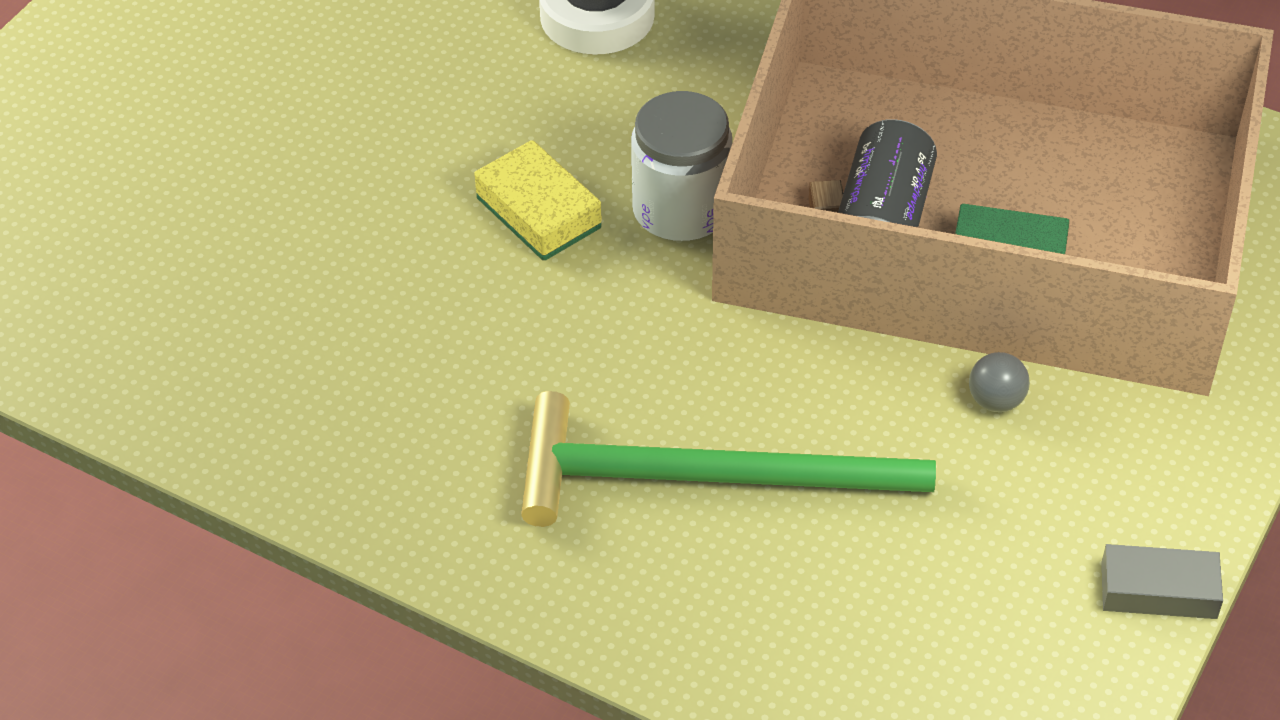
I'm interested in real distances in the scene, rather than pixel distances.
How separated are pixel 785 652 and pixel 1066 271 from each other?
1.189 feet

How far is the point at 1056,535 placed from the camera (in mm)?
1766

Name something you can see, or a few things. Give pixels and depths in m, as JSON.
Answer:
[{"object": "sponge", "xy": [538, 200], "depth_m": 1.950}, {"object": "jar", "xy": [678, 163], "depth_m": 1.891}]

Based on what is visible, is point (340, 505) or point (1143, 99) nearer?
point (340, 505)

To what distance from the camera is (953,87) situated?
2.07 metres

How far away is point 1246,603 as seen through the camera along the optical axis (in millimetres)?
2820

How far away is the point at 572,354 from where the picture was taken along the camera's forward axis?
6.184 ft

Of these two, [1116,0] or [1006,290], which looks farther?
[1116,0]

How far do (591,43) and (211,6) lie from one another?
0.36 m

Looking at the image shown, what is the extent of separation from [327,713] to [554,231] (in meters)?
1.00

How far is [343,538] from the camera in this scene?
177.1cm

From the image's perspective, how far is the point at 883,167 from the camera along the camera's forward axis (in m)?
1.91

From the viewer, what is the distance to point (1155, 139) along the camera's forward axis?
2030mm

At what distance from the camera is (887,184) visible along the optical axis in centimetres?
190.2

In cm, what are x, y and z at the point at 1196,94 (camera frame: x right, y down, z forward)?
(47.2, -22.5, 200.7)

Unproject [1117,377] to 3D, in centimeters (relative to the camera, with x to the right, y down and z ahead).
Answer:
(37.6, 1.4, 186.2)

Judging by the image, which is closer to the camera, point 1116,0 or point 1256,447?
point 1256,447

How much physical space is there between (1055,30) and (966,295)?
29.4 cm
